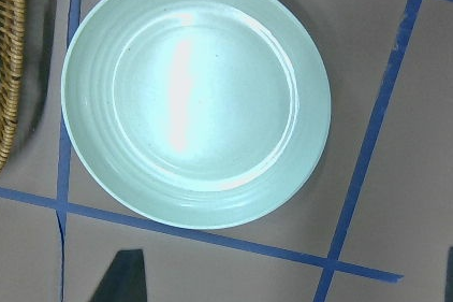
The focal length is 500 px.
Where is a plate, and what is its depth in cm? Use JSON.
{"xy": [196, 97], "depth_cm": 38.4}
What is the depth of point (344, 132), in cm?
39.2
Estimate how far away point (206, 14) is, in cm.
35.8
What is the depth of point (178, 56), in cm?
37.3
